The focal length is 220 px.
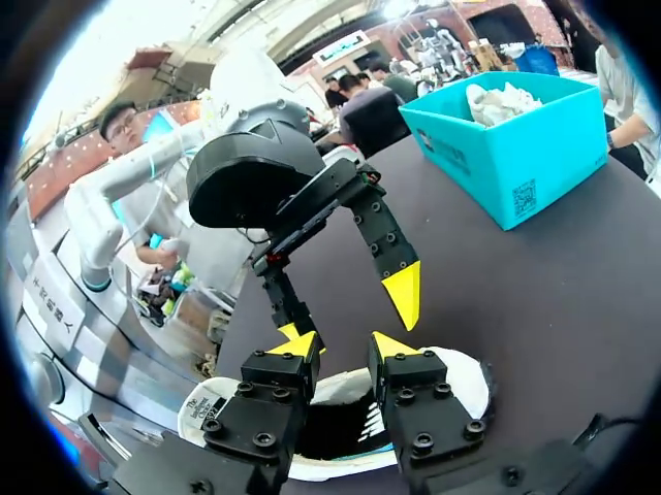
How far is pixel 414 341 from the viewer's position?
0.721 feet

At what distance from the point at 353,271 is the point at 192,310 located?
6.416 feet

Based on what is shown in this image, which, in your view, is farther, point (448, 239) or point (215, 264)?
point (215, 264)

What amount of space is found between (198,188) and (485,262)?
11.27 inches

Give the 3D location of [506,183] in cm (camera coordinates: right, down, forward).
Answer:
(17.9, -7.9, 18.3)

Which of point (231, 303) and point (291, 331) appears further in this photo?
point (231, 303)

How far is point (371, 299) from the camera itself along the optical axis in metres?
0.30

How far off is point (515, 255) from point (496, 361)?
0.13m

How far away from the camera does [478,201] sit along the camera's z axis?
0.934 ft

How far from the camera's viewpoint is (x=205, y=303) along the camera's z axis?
69.34 inches

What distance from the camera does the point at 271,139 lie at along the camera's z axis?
4.92 inches

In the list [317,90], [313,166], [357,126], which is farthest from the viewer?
[317,90]

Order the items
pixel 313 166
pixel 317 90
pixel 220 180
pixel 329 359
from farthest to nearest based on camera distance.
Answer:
pixel 317 90 > pixel 329 359 > pixel 313 166 > pixel 220 180

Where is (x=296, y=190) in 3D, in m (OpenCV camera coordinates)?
(-0.033, -0.044, 0.145)

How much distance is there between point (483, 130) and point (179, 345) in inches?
96.73

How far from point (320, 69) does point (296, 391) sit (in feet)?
24.92

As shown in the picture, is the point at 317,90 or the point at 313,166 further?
the point at 317,90

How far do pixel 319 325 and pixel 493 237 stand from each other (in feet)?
0.93

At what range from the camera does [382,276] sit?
12.3 centimetres

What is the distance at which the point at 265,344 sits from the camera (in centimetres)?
36.9

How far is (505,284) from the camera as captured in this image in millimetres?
192

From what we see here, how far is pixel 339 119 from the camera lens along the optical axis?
1.40m

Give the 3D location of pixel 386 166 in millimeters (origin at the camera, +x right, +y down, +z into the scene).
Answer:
(121, -253, 586)
